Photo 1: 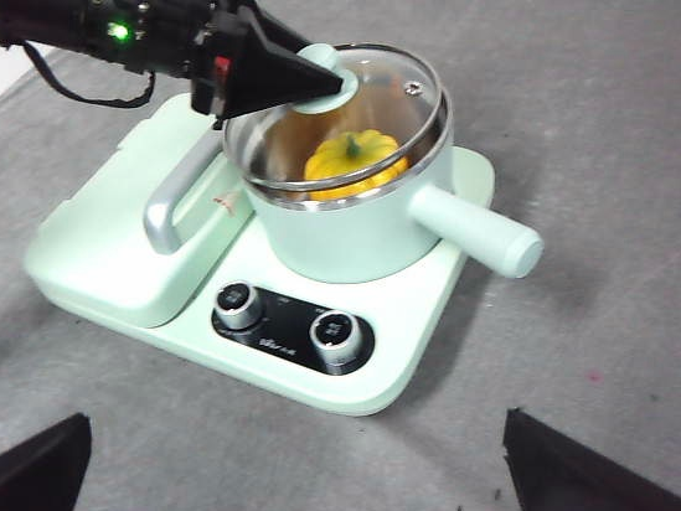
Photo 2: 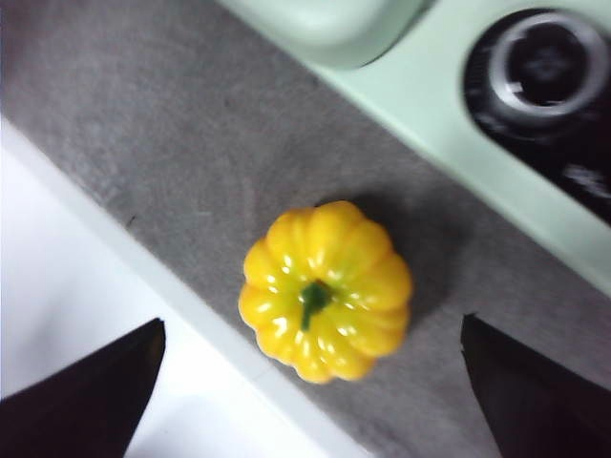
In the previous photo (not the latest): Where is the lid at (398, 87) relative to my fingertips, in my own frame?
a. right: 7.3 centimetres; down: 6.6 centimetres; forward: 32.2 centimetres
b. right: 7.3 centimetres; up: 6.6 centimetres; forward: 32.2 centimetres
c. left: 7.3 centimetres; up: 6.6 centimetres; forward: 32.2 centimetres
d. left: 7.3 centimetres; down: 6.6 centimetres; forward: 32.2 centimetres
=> b. right: 7.3 centimetres; up: 6.6 centimetres; forward: 32.2 centimetres
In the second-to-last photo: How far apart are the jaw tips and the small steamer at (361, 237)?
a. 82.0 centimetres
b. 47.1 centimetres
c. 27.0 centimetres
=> c. 27.0 centimetres
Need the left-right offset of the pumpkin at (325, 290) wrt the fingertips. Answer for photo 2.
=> right: 0.4 centimetres
